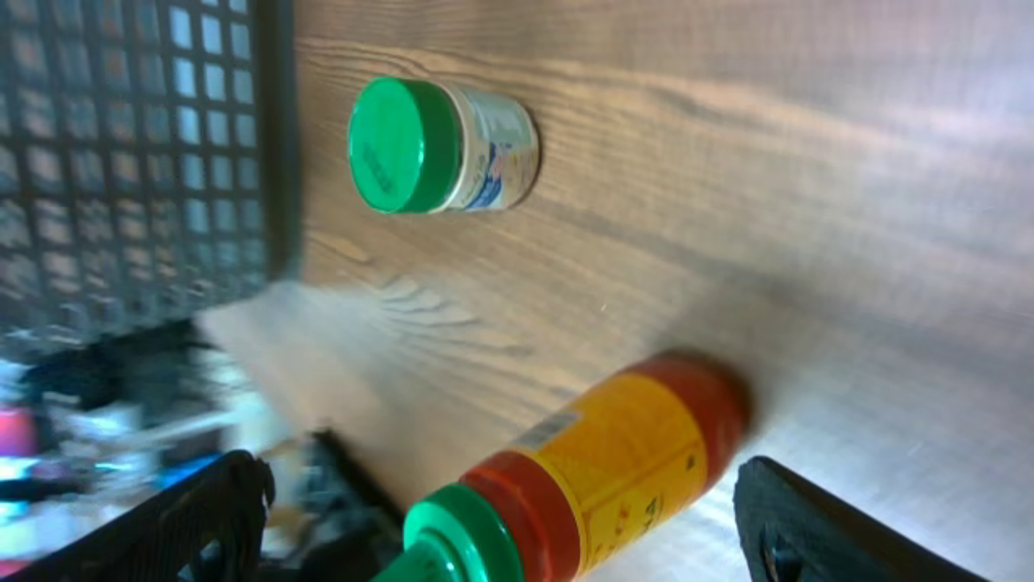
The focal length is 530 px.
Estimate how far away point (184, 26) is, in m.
0.402
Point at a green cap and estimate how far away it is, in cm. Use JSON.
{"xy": [404, 126], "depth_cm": 24.3}
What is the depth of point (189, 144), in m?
0.421
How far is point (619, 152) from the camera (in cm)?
26.2
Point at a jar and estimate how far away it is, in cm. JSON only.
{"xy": [443, 136], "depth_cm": 24.3}
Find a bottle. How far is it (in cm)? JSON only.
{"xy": [626, 455], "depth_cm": 18.1}
